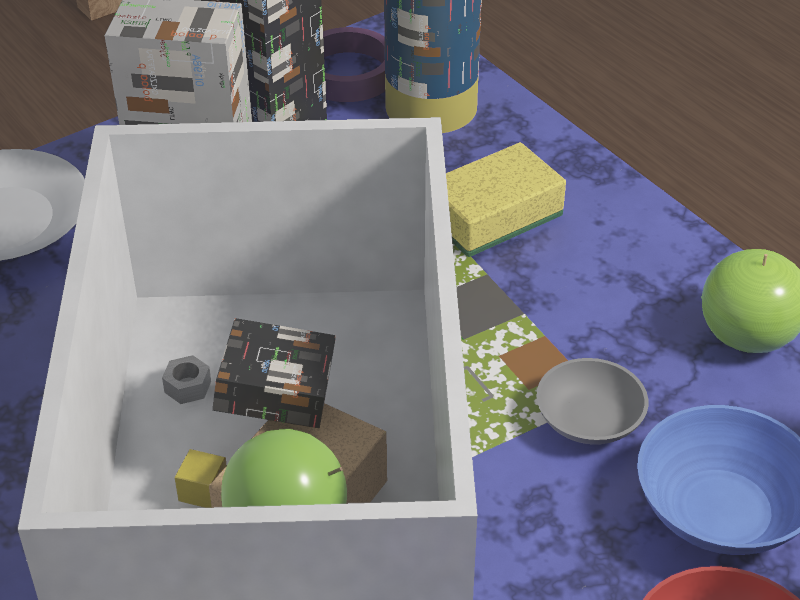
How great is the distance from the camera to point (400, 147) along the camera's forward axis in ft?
3.669

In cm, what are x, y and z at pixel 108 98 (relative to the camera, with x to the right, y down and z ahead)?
(-48.8, -33.8, 247.0)

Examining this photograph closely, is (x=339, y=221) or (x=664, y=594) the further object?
(x=339, y=221)

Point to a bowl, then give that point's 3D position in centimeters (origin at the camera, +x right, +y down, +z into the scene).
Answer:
(592, 400), at (14.7, 7.7, 112.8)

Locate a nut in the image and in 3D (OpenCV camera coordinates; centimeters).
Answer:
(188, 387), at (-16.0, 6.6, 111.9)

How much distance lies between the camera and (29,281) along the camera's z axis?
4.051ft

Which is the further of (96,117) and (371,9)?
(371,9)

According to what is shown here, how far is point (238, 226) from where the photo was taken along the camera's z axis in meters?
1.167

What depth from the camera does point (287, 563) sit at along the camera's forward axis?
0.863 metres

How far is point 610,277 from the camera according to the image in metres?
1.236

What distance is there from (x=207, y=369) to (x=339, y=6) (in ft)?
5.415

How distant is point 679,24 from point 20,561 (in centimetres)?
189.7

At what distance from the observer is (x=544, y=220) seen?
128.2cm

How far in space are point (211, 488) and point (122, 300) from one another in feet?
0.689

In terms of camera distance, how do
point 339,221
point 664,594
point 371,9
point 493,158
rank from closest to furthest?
1. point 664,594
2. point 339,221
3. point 493,158
4. point 371,9

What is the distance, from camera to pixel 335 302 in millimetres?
1210

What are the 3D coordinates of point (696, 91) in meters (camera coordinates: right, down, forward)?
(0.498, -0.350, 2.478)

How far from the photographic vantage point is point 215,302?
3.972ft

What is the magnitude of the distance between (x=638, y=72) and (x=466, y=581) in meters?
1.769
